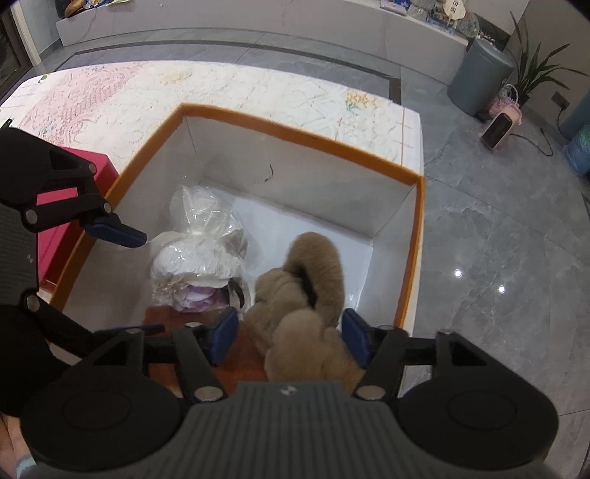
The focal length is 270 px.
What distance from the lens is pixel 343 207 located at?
256 millimetres

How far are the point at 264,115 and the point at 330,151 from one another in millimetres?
201

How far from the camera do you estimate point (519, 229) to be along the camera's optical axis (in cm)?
82.5

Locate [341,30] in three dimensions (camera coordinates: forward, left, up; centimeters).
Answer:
(109.8, -26.0, 114.3)

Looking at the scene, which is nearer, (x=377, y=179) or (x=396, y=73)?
(x=377, y=179)

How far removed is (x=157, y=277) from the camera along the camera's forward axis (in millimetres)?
196

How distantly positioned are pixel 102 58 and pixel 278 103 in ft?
5.556

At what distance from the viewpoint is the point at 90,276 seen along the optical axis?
161 mm

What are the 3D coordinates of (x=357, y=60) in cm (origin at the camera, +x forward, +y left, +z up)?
(114.7, -33.3, 96.3)

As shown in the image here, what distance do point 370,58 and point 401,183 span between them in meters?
1.413

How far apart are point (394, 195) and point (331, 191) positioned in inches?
2.22

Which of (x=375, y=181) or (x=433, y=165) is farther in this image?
(x=433, y=165)

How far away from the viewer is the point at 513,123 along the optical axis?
0.795 m

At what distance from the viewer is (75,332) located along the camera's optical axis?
0.092m

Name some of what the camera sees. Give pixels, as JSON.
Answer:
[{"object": "red box", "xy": [51, 241]}, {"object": "tan plush toy", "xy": [306, 295]}]

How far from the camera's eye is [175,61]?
0.409 meters

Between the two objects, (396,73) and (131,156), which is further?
(396,73)

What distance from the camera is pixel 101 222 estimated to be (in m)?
0.132
